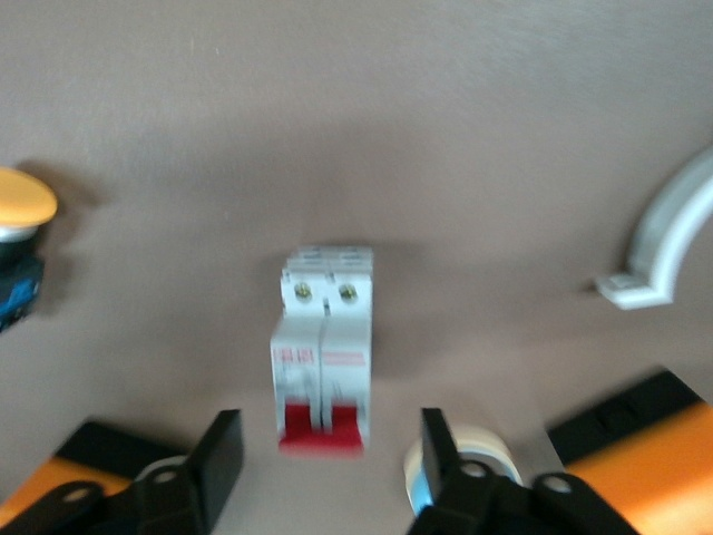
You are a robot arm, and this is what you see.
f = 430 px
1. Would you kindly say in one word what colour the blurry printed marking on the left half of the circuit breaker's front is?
Red
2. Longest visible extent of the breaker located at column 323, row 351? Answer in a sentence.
Lengthwise, the breaker located at column 323, row 351 comes in at around 0.09 meters.
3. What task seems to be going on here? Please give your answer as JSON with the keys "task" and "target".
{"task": "positioning the gripper, possibly to pick something up", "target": "probably the item between the gripper's fingers"}
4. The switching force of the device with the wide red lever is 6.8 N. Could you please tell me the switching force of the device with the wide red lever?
Its switching force is 6.8 N.
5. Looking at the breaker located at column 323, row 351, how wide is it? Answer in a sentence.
The real width of the breaker located at column 323, row 351 is roughly 0.04 meters.
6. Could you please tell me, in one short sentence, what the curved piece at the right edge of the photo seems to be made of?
It seems to be made of light grey or white plastic or painted metal.
